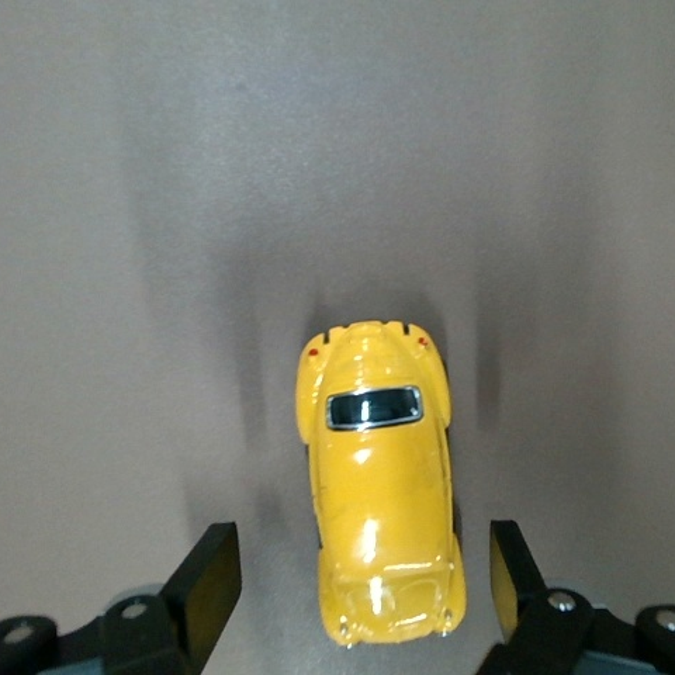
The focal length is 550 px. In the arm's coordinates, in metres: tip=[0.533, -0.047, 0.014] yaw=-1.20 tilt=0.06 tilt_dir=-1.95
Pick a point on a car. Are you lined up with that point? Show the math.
Car: at (377, 499)
Going straight down, the gripper lands at: (365, 537)
Error right in the picture ≈ 0.004 m
Error up in the picture ≈ 0.018 m
Picture right, in the arm's axes = (cos(yaw), sin(yaw)) = (cos(-1.20), sin(-1.20)) = (0.362, -0.932)
Picture up, in the arm's axes = (-sin(yaw), cos(yaw)) = (0.932, 0.362)
Move = error right × picture right + error up × picture up = 0.004 × (0.362, -0.932) + 0.018 × (0.932, 0.362) = (0.018, 0.003) m
New position = tip + move = (0.533, -0.047) + (0.018, 0.003) = (0.551, -0.044) m
Distance to move = √(0.018² + 0.003²) = 0.018 m
Lined up (within 0.02 m)? 0.018 < 0.02, so yes
